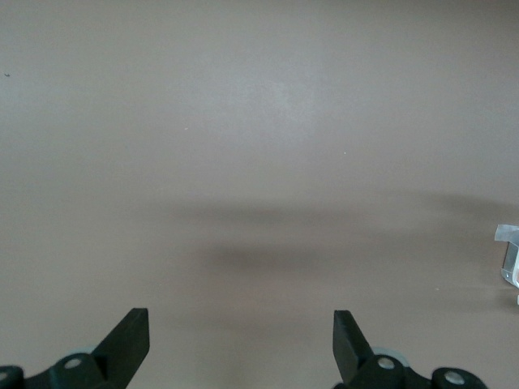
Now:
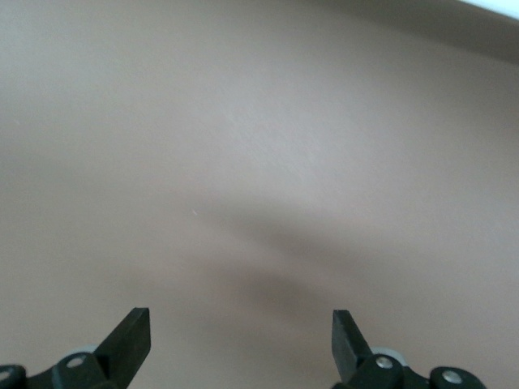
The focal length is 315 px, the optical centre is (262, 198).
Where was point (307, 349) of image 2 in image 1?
[451, 222]
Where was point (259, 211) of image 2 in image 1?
[392, 133]
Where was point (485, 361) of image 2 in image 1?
out of view
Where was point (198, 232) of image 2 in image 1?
[350, 163]
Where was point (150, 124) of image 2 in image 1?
[292, 93]
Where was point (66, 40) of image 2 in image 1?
[206, 48]
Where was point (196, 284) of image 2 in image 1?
[359, 203]
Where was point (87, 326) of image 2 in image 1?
[283, 262]
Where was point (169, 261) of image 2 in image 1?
[334, 192]
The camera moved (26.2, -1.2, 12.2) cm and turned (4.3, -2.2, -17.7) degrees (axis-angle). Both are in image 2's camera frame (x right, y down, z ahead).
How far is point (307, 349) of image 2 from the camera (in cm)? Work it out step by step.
In image 1: (451, 222)
Lens distortion: small
Without the rotation = (451, 222) rotated by (-4.3, 2.2, 17.7) degrees = (450, 307)
Disparity in x = 450 - 307 = 143 px
Pixels from centre = 450 - 262 = 188 px
Depth = (focal length * move right - pixels from centre * move ahead) / disparity = (315 * 26.2 - 188 * 12.2) / 143 = (8253 - 2293.6) / 143 = 5959.4 / 143 = 41.7 cm
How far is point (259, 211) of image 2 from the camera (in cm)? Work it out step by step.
In image 1: (392, 133)
Lens distortion: small
Without the rotation = (392, 133) rotated by (-4.3, 2.2, 17.7) degrees = (415, 201)
Disparity in x = 415 - 259 = 156 px
Pixels from centre = 415 - 262 = 153 px
Depth = (focal length * move right - pixels from centre * move ahead) / disparity = (315 * 26.2 - 153 * 12.2) / 156 = (8253 - 1866.6) / 156 = 6386.4 / 156 = 40.9 cm
